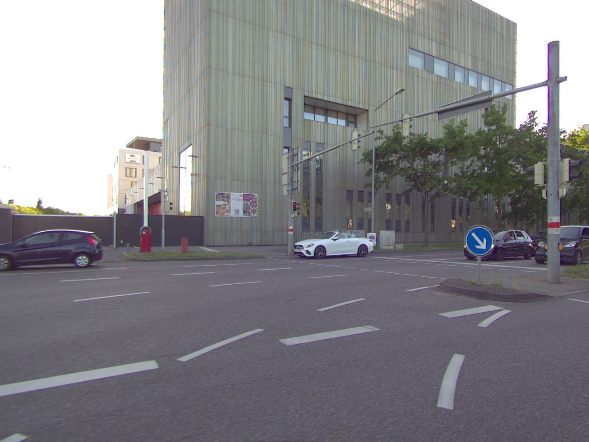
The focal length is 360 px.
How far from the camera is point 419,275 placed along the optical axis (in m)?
10.5

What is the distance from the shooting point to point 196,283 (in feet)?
30.0

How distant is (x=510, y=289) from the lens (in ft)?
24.2

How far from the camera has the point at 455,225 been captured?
41.1 metres

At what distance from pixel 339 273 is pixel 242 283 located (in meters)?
3.26

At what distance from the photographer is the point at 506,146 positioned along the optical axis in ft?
108

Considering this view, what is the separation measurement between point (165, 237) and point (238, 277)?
55.7ft

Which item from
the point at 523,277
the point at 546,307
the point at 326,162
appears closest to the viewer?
the point at 546,307

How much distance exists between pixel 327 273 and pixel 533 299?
542 cm

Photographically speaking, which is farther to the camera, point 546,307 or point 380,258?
point 380,258

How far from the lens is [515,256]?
18203mm

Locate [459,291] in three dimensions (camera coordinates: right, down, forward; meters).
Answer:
(3.52, 1.45, 7.75)

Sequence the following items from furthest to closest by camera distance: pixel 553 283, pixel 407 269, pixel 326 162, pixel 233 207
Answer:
pixel 326 162 → pixel 233 207 → pixel 407 269 → pixel 553 283

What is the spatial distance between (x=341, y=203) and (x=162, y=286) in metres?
25.6

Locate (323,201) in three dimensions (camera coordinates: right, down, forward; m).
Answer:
(2.50, -1.65, 31.91)

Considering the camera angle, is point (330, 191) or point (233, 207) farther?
point (330, 191)

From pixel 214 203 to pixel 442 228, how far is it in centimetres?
2581

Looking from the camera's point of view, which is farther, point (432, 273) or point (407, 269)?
point (407, 269)

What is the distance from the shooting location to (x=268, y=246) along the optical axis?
25483 mm

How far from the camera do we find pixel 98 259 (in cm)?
1412

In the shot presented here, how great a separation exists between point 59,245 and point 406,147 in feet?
77.8

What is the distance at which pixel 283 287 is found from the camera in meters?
8.41

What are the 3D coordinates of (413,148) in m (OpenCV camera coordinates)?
(9.15, -5.34, 27.82)
